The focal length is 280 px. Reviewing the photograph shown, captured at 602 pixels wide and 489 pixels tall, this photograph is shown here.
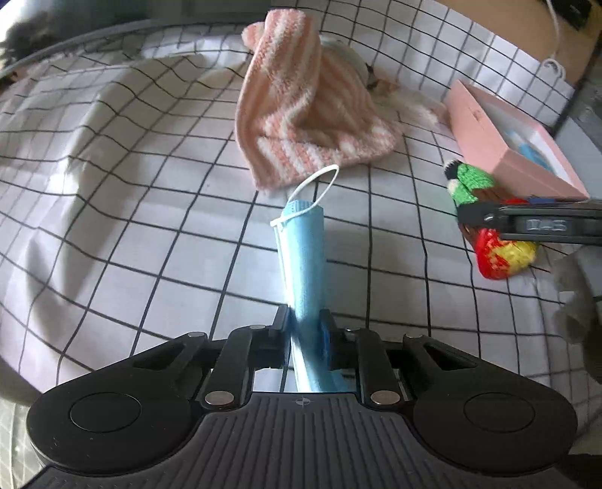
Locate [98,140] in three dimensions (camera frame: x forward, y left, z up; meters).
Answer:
(0.214, 0.205, 0.107)

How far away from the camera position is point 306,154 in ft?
0.776

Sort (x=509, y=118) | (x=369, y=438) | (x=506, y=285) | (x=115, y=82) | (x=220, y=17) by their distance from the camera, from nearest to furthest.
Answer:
(x=369, y=438) → (x=506, y=285) → (x=115, y=82) → (x=220, y=17) → (x=509, y=118)

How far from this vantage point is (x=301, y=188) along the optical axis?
236 mm

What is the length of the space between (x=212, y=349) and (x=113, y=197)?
0.199 m

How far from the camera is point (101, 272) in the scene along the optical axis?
0.556 feet

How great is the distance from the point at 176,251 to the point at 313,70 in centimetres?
21.0

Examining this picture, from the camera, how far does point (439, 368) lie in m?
0.065

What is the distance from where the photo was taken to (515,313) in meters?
0.195

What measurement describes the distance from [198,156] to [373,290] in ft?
0.643

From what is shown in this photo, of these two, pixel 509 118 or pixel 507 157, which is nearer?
pixel 507 157

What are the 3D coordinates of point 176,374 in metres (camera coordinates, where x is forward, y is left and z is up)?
(0.063, 0.033, -0.033)

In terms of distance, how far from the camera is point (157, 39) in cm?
34.6

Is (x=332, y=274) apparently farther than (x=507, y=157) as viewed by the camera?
No

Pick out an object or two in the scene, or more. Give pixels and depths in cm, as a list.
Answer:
- cloth [113, 211]: 19.8 cm

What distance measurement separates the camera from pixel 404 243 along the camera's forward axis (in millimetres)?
220

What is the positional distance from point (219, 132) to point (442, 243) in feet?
0.801

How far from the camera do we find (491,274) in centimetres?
19.7
